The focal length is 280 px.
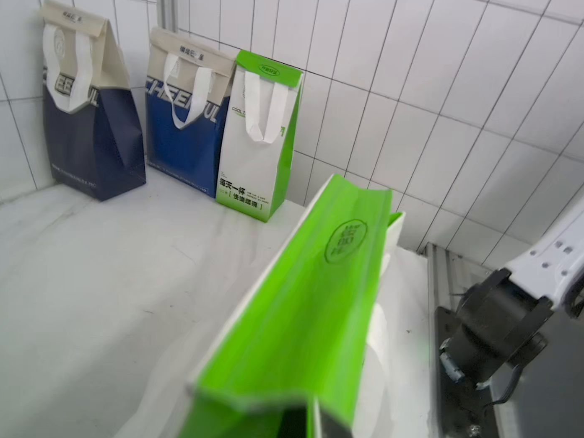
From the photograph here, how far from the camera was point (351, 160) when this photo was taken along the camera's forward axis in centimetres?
63.2

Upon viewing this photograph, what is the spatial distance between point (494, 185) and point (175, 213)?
0.619 metres

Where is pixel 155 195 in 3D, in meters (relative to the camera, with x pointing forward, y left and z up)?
(0.572, 0.267, 0.044)

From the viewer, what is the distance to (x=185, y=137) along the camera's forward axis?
22.89 inches

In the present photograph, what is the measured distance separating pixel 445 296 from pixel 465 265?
5.51 inches

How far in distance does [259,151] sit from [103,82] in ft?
0.853

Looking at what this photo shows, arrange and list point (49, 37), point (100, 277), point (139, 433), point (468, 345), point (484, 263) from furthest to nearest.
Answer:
point (484, 263)
point (49, 37)
point (100, 277)
point (468, 345)
point (139, 433)

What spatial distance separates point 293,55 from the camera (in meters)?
0.592

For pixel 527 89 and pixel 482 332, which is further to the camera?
pixel 527 89

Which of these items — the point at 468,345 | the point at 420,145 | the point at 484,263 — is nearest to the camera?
the point at 468,345

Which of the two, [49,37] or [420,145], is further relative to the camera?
[420,145]

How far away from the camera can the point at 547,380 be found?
1.337 ft

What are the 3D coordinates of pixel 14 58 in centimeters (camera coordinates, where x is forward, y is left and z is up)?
(46.8, 43.4, 23.6)

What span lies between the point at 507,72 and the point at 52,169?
0.819m

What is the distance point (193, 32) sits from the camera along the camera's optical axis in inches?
25.87

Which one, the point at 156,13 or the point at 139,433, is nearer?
the point at 139,433

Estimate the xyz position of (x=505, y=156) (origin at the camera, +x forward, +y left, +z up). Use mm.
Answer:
(516, -403, 111)

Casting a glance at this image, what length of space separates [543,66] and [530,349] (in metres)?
0.424

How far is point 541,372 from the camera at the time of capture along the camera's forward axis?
418 millimetres

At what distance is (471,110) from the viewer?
508 millimetres

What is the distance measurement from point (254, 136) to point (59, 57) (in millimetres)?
311

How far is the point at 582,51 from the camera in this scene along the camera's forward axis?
423 mm

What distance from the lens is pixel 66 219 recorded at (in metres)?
0.468
